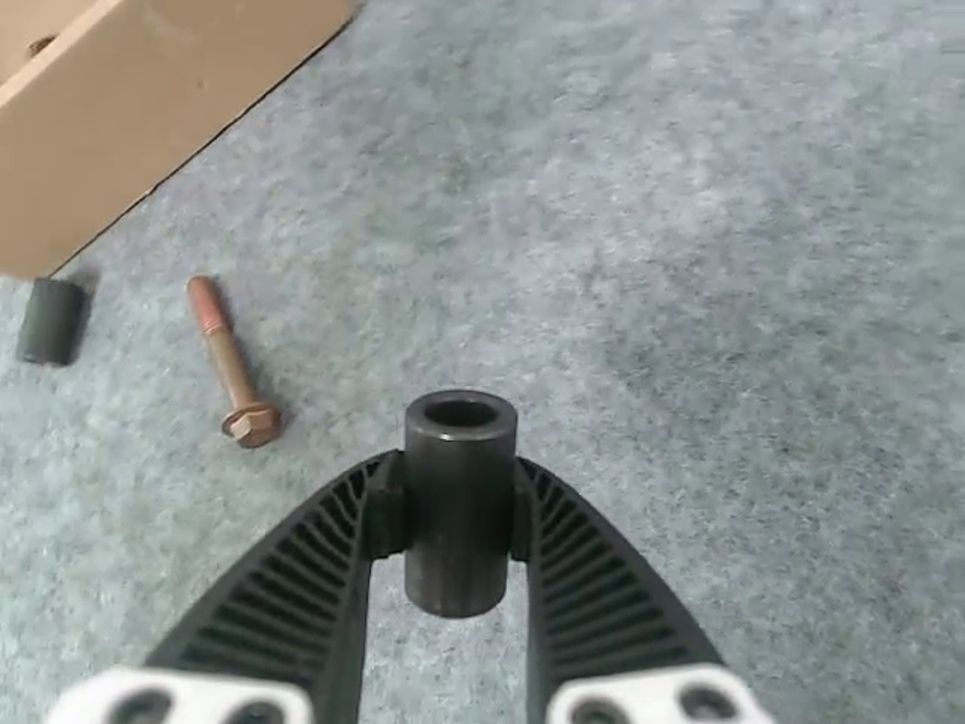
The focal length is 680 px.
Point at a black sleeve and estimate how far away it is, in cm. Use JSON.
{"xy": [457, 507], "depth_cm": 10.4}
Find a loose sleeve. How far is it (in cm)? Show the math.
Location: (50, 320)
Endpoints: (43, 363), (64, 280)
Apparent size = √((64 − 43)² + (363 − 280)²) = 86 px
Physical size ≈ 3.5 cm
Distance from the camera = focal length × physical size / apparent size = 680 × 3.5 / 86 = 27.7 cm
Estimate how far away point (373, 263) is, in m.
0.254
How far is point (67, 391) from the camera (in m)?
0.277
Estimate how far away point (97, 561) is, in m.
0.253
